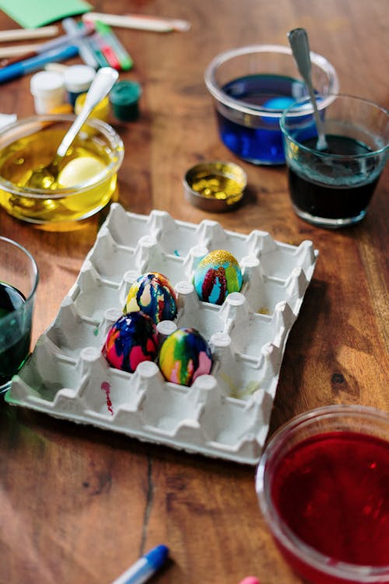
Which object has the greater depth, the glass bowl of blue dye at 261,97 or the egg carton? The glass bowl of blue dye.
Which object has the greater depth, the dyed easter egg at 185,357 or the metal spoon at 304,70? The metal spoon.
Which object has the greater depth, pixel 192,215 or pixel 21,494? Pixel 192,215.
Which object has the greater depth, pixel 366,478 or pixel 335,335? Pixel 335,335.
